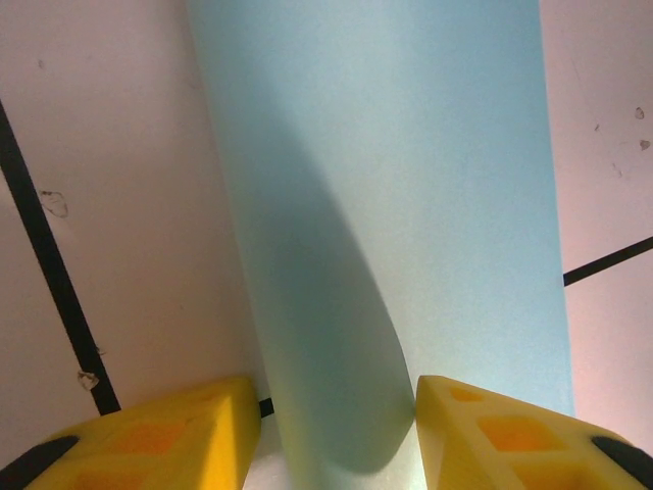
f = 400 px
Q1. I need to know which is nearer the camera, the surface at column 228, row 149 or the surface at column 583, row 274.
A1. The surface at column 228, row 149 sits closer.

Q2. I need to know which is nearer the camera, the surface at column 632, row 371 or the surface at column 339, row 449.
A2. The surface at column 339, row 449 sits closer.

Q3. I need to know which is nearer the camera, the surface at column 391, row 126 or the surface at column 553, row 389.
A3. The surface at column 391, row 126 sits closer.

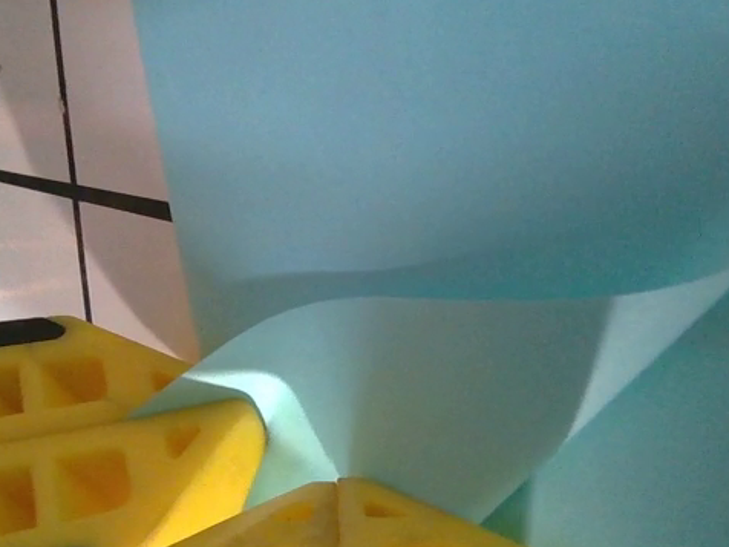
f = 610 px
Q4. I need to know which is nearer the camera, the surface at column 183, row 429 or the surface at column 549, row 370.
A4. The surface at column 549, row 370 sits closer.

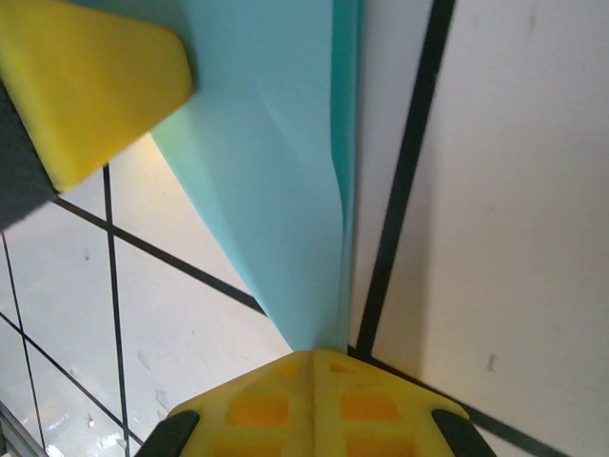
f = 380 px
Q5. I need to know which is nearer the camera, the surface at column 274, row 273 or the surface at column 246, row 411.
A5. The surface at column 246, row 411 sits closer.

